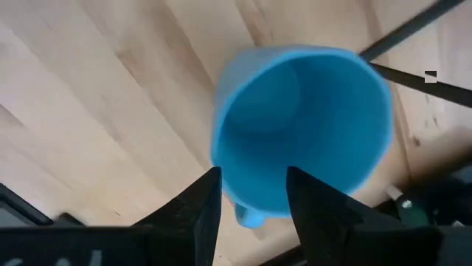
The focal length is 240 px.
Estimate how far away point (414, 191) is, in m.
0.255
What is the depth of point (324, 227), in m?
0.071
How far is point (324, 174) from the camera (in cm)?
14.1
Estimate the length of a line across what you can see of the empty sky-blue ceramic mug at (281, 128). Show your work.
Actual size ≈ 8.5 cm
Opposite edges: (211, 152), (389, 93)
Size in the image = √((389 - 211)² + (152 - 93)²) = 188 px
